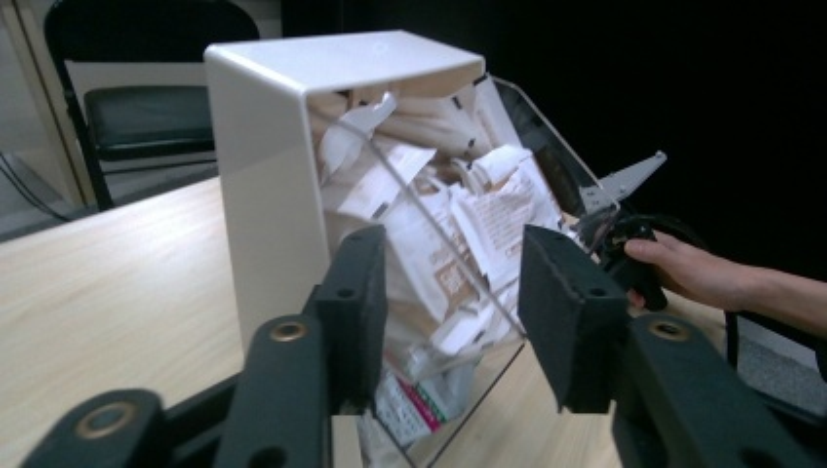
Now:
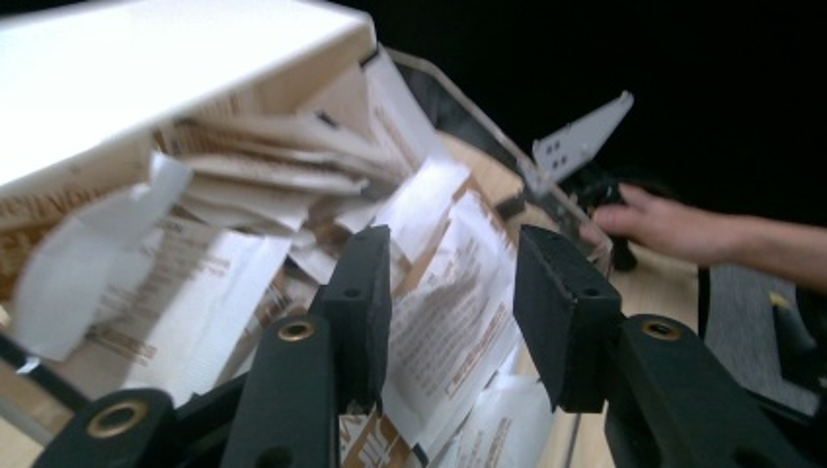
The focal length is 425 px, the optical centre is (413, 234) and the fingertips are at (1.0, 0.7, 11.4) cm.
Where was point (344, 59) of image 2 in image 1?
[464, 79]
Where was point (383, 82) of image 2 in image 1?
[485, 94]
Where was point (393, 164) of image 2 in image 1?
[483, 145]
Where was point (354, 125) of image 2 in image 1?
[468, 111]
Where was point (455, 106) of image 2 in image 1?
[532, 114]
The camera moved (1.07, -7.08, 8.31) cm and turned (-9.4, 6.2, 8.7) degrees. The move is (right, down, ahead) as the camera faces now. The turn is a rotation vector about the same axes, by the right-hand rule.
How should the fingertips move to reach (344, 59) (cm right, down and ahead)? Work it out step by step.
In image 1: (464, 79)
Lens distortion: small
Corrected for the turn = (464, 79) rotated by (9.4, -6.2, -8.7) degrees = (389, -8)
Disparity in y = -8 - 59 = -67 px
Pixels from centre = -8 - 234 = -242 px
Depth = (focal length * move down - pixels from centre * move ahead) / disparity = (425 * (-7.08) - (-242) * 8.31) / (-67) = (-3009 - (-2011.02)) / (-67) = -997.98 / (-67) = 14.9 cm
Right of the camera = (x - centre x) * depth / focal length = (344 - 413) * 14.9 / 425 = -2.4 cm
Down from the camera = (y - centre y) * depth / focal length = (59 - 234) * 14.9 / 425 = -6.1 cm
Offset = (right, down, depth) - fingertips = (-2.4, -6.1, 14.9) - (1.0, 0.7, 11.4) = (-3.4, -6.8, 3.5) cm
Would closing now pinch that exact spot? no
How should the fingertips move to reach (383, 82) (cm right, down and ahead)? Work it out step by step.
In image 1: (485, 94)
Lens distortion: small
Corrected for the turn = (485, 94) rotated by (9.4, -6.2, -8.7) degrees = (413, 7)
Disparity in y = 7 - 82 = -75 px
Pixels from centre = 7 - 234 = -227 px
Depth = (focal length * move down - pixels from centre * move ahead) / disparity = (425 * (-7.08) - (-227) * 8.31) / (-75) = (-3009 - (-1886.37)) / (-75) = -1122.63 / (-75) = 15.0 cm
Right of the camera = (x - centre x) * depth / focal length = (383 - 413) * 15.0 / 425 = -1.1 cm
Down from the camera = (y - centre y) * depth / focal length = (82 - 234) * 15.0 / 425 = -5.4 cm
Offset = (right, down, depth) - fingertips = (-1.1, -5.4, 15.0) - (1.0, 0.7, 11.4) = (-2.1, -6.1, 3.6) cm
Would closing now pinch that exact spot? no
